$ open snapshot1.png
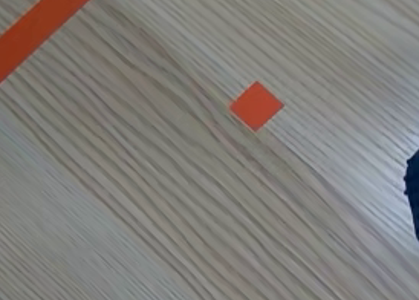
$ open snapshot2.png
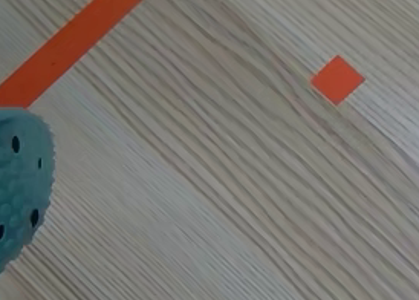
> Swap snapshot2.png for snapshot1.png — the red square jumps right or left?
left
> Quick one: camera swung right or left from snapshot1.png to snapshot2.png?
left
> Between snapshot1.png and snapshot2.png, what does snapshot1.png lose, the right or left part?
left
